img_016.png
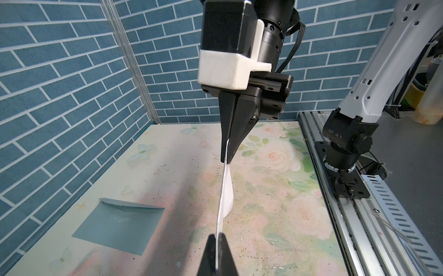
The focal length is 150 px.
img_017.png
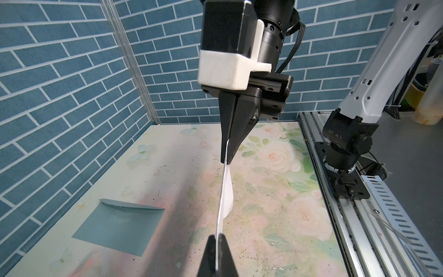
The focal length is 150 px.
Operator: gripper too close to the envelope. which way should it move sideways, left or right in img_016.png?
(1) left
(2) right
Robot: 2
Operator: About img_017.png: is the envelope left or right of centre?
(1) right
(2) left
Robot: 2
